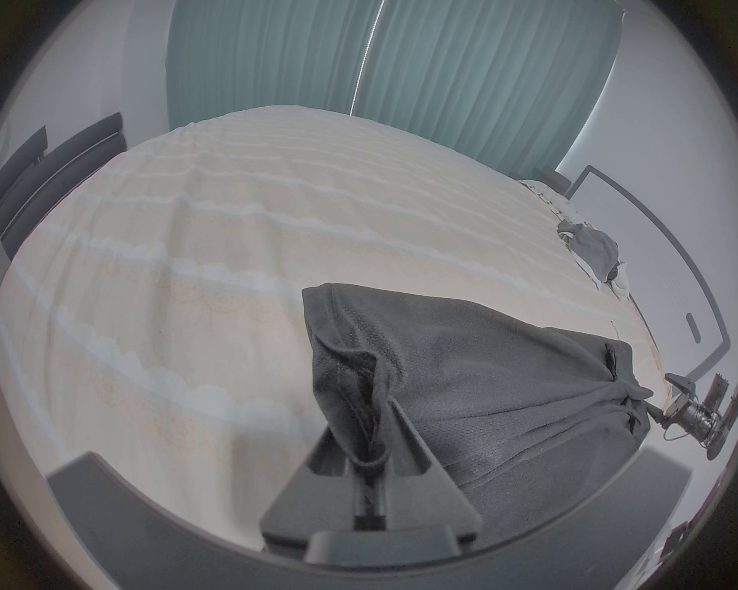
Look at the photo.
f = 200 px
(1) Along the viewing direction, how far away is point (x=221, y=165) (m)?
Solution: It's about 0.207 m away.
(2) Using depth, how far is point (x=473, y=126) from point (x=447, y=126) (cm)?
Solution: Estimated: 19.7 cm.
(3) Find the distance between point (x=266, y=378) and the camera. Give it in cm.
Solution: Somewhere near 9.1 cm.
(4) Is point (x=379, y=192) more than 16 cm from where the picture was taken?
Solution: Yes.
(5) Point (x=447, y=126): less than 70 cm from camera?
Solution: No.
